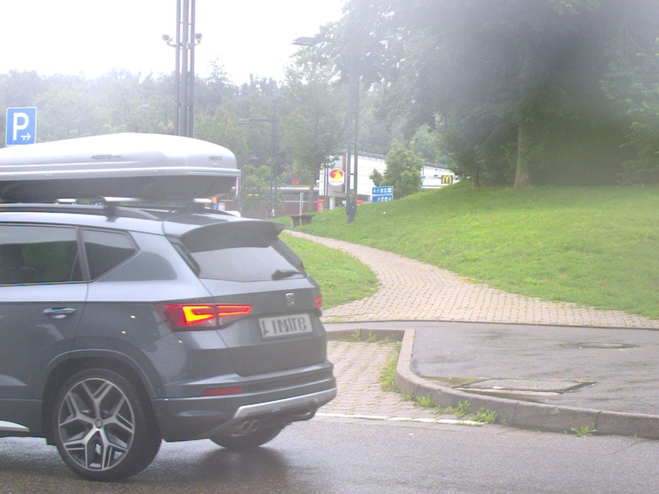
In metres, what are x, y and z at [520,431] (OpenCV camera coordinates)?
(1.39, 1.34, 11.89)

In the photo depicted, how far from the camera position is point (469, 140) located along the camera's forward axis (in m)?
53.8

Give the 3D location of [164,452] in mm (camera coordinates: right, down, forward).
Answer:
(-917, 1139, 9062)

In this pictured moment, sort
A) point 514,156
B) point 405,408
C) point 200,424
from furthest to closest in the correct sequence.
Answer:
point 514,156, point 405,408, point 200,424

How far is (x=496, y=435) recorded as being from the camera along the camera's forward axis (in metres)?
11.5

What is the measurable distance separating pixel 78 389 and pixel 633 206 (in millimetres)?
29487

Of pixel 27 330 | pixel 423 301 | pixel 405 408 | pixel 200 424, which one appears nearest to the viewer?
pixel 200 424

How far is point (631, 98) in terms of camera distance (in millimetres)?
42596

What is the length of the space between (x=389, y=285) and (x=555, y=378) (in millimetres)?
11493

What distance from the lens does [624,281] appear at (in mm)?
26443

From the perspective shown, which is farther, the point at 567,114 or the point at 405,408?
the point at 567,114

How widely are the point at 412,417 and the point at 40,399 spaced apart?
13.6 ft

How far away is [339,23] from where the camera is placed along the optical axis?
4625 cm

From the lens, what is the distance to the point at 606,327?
19.5 meters

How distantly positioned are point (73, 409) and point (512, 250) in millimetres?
21877

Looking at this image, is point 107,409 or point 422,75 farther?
point 422,75

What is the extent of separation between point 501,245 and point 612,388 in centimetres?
1844

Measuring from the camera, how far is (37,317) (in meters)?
9.31

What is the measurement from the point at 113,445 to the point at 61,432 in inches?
16.2

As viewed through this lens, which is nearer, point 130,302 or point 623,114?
point 130,302

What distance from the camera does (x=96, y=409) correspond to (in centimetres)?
929

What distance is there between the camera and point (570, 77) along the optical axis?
45535 millimetres

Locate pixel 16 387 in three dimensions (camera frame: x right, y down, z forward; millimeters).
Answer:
(-1824, 817, 9469)
